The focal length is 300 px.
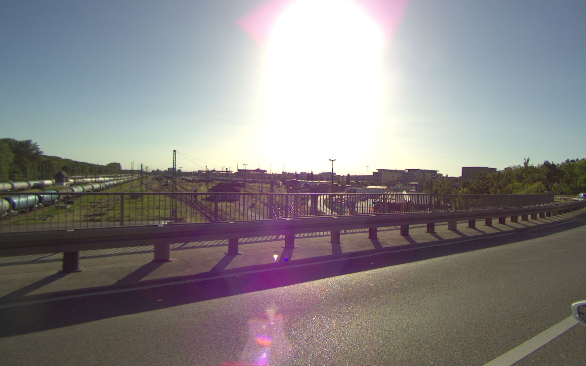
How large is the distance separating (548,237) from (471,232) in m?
2.32

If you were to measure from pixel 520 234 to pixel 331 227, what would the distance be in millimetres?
7364

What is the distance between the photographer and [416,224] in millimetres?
10593

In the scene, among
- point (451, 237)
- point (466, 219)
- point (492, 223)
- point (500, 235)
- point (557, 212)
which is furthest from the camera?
point (557, 212)

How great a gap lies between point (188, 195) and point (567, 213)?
21.8 m

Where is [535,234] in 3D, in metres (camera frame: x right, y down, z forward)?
(8.27, 1.61, 10.33)

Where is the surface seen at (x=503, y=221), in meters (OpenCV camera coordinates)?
(8.58, 1.46, 12.38)

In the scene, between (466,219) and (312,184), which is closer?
(466,219)

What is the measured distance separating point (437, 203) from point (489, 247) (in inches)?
303

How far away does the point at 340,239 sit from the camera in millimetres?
7516

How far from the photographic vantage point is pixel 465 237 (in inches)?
359

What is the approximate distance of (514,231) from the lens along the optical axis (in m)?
10.7

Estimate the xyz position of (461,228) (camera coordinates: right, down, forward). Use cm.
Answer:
(569, 142, 1032)

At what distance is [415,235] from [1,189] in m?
9.99

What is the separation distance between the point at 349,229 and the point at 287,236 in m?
2.86

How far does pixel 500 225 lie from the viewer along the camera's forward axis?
11489mm

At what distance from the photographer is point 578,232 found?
10757 mm

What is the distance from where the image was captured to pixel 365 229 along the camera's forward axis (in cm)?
904

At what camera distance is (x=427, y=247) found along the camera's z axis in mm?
7515

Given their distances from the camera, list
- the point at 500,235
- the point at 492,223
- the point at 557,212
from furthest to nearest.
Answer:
the point at 557,212 > the point at 492,223 > the point at 500,235

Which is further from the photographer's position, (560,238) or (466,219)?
(466,219)

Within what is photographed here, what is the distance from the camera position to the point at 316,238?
7.53 meters

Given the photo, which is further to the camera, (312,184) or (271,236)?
(312,184)
